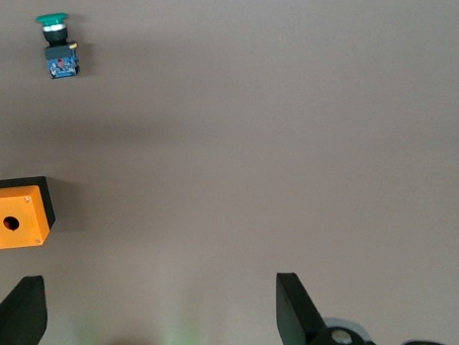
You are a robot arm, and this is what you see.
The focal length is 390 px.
How much does the wrist need to advance for the fingertips to be even with the orange box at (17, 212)?
1: 0.684 metres 2: 0.354 metres
Answer:
2
So is the orange box left of the fingers, or right of them?
1: right 2: left
Answer:
2
